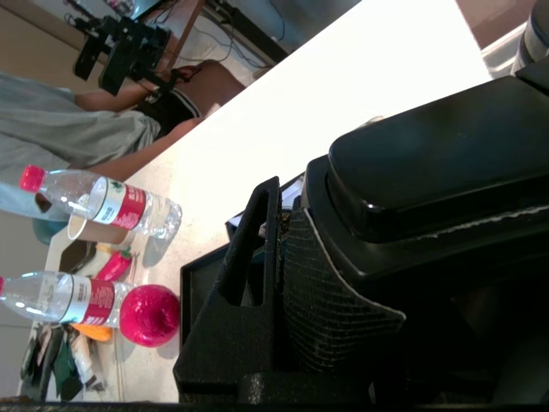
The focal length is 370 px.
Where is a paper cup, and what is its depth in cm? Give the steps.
Pixel: (87, 230)
Edge pixels: (67, 226), (124, 241)
Size in pixels = sqrt((124 - 67)**2 + (241 - 226)**2) = 59 px
Actual size ~ 9.7 cm
Distance = focal length * actual size / size in pixels = 370 * 9.7 / 59 = 60.8 cm
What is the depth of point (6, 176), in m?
0.818
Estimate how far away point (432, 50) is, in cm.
35.1
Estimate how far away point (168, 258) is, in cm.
57.1
